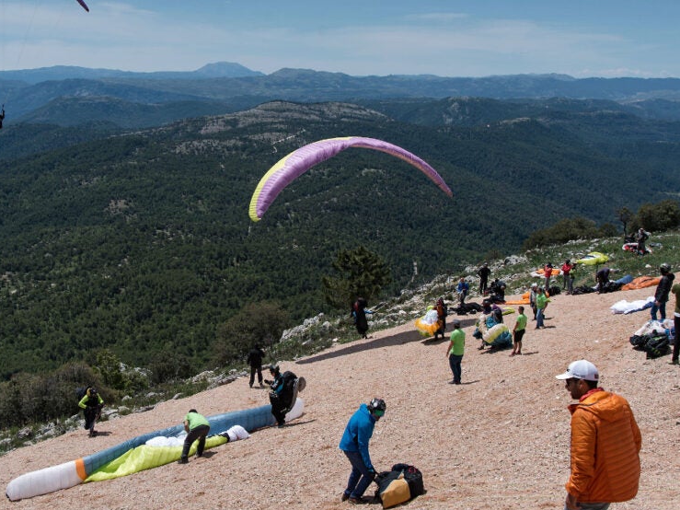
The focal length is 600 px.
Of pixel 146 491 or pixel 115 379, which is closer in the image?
pixel 146 491

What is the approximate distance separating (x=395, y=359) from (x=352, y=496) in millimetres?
11158

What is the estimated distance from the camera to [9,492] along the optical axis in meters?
12.8

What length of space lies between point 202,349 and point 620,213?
48841mm

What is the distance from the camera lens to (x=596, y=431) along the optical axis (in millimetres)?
6020

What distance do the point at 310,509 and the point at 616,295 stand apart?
1742cm

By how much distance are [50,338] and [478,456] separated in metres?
78.0

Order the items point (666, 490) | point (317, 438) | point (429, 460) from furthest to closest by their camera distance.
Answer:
point (317, 438) > point (429, 460) > point (666, 490)

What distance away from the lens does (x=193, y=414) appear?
13.5m

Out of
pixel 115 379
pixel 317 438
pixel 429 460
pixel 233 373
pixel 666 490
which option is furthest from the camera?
pixel 115 379

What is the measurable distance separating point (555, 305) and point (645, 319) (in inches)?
248

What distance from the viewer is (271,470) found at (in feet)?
38.5

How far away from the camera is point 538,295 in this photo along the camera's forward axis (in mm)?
20593

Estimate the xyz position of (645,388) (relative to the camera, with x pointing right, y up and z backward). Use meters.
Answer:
(5.97, -2.63, -12.52)

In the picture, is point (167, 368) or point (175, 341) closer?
point (167, 368)

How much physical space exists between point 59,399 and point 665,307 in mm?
26880

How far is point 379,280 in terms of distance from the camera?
133ft

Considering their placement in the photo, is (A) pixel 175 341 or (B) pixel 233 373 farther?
(A) pixel 175 341

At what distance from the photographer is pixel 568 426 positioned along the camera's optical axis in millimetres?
11414

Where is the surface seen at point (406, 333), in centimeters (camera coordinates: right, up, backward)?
(264, -321, -2484)

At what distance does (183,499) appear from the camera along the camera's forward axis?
11.1 meters

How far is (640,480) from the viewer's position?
912 cm

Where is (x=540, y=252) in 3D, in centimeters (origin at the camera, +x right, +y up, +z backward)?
(1348, 18, -4209)
